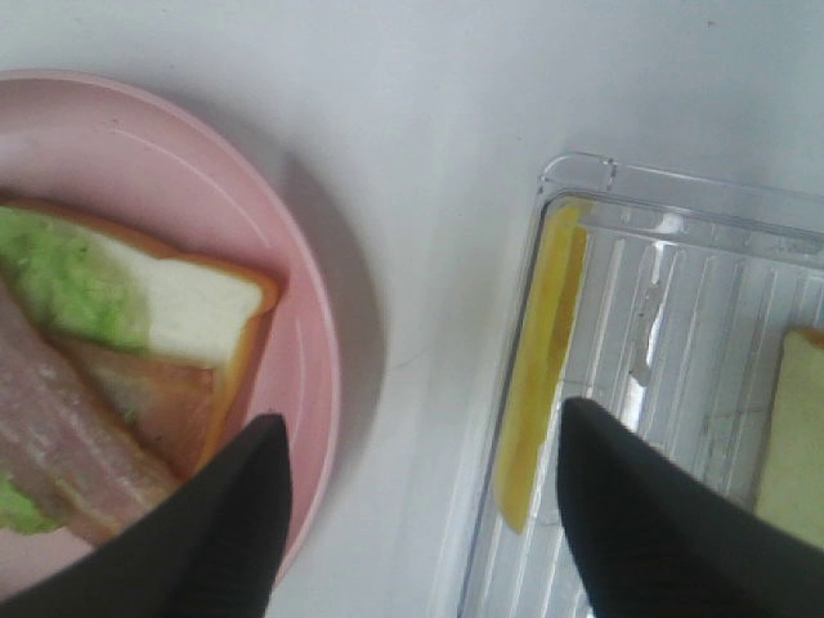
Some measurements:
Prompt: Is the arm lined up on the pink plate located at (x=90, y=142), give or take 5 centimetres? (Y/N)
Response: N

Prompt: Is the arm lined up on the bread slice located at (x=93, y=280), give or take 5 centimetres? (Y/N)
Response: N

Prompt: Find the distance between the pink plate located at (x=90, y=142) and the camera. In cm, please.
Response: 23.0

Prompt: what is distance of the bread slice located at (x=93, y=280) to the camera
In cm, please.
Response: 21.2

